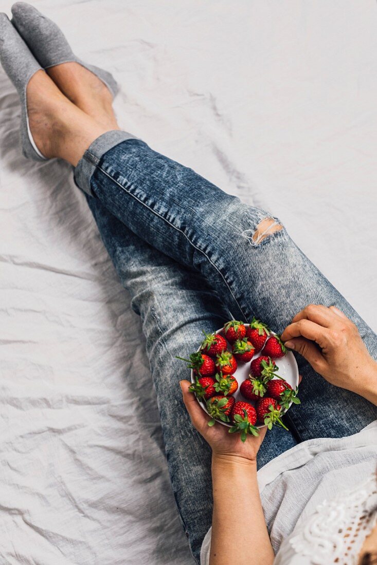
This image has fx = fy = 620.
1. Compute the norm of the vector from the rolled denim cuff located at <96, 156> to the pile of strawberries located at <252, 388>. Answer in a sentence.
The rolled denim cuff located at <96, 156> and the pile of strawberries located at <252, 388> sit about 48.4 centimeters from each other.
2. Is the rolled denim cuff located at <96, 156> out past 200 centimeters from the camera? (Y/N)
N.
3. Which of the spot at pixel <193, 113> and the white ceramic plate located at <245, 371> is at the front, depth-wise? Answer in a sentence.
The nearer to the camera, of the spot at pixel <193, 113> and the white ceramic plate located at <245, 371>, is the white ceramic plate located at <245, 371>.
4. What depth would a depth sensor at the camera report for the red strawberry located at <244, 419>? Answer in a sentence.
From the viewpoint of this photo, the red strawberry located at <244, 419> is 83.7 centimeters away.
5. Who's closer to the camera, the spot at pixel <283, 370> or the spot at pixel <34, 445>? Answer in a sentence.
Comparing how far the spot at pixel <283, 370> and the spot at pixel <34, 445> are from the camera, the nearer is the spot at pixel <283, 370>.
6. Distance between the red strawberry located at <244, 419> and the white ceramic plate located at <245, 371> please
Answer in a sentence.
Between the red strawberry located at <244, 419> and the white ceramic plate located at <245, 371>, the distance is 8.8 centimeters.
